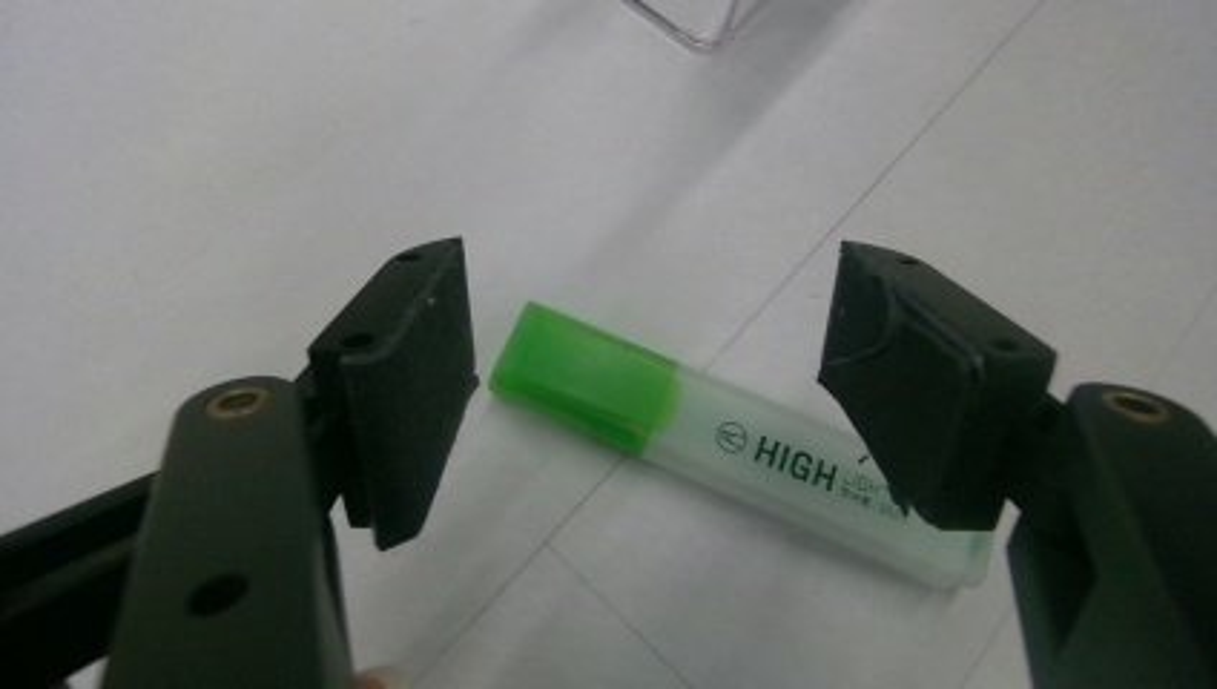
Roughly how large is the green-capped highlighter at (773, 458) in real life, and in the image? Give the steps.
True size: about 11.9 cm
Endpoints: (508, 344), (987, 551)
Apparent size = sqrt((987 - 508)^2 + (551 - 344)^2) = 522 px
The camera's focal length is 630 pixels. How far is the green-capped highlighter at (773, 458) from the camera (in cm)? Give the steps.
Distance = focal length * true size / apparent size = 630 * 11.9 / 522 = 14.4 cm
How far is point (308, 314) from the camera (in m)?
0.16
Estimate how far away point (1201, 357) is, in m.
0.17
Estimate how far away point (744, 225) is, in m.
0.17
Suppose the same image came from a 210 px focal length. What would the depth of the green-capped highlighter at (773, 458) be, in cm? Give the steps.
Distance = focal length * true size / apparent size = 210 * 11.9 / 522 = 4.8 cm
